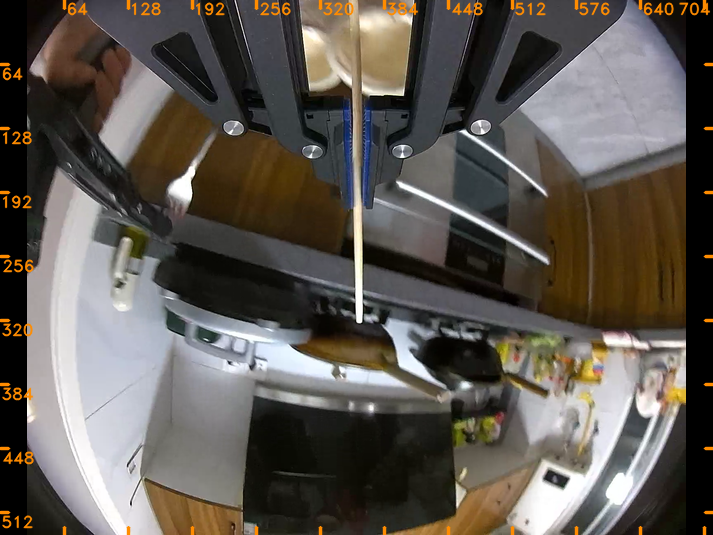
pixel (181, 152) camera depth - 330 mm
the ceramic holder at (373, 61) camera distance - 161 mm
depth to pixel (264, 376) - 849 mm
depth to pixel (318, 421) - 804 mm
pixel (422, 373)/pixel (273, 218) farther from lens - pixel (422, 373)
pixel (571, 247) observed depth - 675 mm
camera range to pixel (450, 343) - 826 mm
